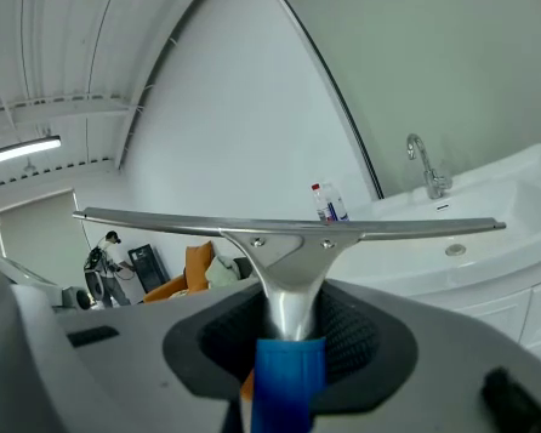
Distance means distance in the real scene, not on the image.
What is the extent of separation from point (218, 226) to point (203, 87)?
152.4 cm

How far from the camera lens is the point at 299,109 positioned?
811 millimetres

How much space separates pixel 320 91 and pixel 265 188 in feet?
2.08

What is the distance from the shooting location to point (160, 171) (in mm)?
2013

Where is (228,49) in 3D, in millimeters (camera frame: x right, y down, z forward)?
(-317, -1114, 928)

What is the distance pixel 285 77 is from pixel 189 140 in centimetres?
103.4

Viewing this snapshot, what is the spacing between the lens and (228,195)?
135.3 centimetres

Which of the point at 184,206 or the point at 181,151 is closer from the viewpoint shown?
the point at 181,151

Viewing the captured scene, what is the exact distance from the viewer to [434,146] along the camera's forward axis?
24.40 inches

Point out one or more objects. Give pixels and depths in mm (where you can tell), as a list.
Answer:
- blue handle (285, 388)
- blade (290, 228): 117 mm

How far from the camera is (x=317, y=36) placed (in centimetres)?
72.7

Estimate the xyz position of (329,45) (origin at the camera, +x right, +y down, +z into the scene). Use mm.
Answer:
(309, -939, 714)

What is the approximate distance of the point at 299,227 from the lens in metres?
0.12

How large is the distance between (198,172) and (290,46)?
1.19m

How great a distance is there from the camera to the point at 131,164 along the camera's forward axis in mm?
2770

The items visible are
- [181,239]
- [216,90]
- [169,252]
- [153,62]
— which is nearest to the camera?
[216,90]

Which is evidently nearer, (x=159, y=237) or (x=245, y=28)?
(x=245, y=28)

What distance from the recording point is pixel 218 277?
1.38 m
